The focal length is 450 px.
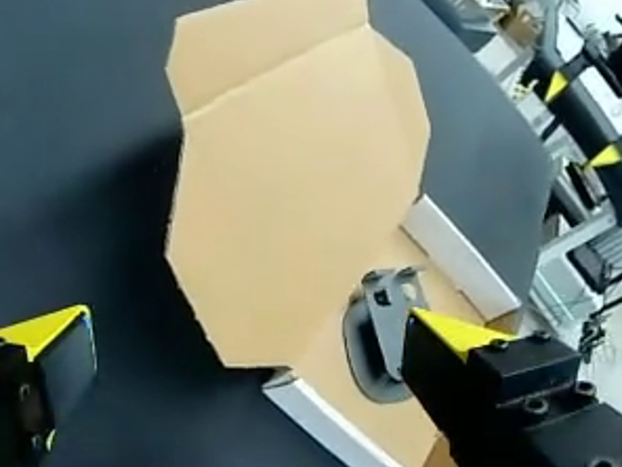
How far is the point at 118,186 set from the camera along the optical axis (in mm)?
253

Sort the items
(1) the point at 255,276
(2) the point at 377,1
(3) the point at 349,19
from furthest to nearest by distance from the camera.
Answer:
(2) the point at 377,1
(3) the point at 349,19
(1) the point at 255,276

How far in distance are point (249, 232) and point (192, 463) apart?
13.3 centimetres

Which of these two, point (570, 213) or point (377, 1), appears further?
point (570, 213)

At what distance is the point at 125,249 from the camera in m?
0.240

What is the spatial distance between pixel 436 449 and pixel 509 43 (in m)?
4.108

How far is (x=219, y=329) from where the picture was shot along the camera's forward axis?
0.179 meters

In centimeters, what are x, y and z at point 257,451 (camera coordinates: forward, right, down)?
(23.4, -2.7, 12.7)

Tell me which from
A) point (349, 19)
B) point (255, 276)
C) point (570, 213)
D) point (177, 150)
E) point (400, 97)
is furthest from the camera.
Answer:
point (570, 213)

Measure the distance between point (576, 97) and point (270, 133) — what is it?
4.186 ft

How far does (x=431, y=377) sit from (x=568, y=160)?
2421mm

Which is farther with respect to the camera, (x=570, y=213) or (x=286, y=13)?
(x=570, y=213)

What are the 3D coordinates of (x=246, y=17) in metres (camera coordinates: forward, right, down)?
(0.180, -0.027, -0.096)

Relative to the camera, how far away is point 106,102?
269mm

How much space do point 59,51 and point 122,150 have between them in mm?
96

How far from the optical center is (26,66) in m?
0.243

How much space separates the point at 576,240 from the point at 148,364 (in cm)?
159.1

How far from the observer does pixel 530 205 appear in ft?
1.787

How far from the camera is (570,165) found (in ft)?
6.763

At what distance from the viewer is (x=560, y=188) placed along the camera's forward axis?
1.899 m

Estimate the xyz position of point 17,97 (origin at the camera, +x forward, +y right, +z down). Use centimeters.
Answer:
(23.2, -18.9, -8.3)

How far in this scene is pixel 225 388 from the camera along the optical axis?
0.790 feet
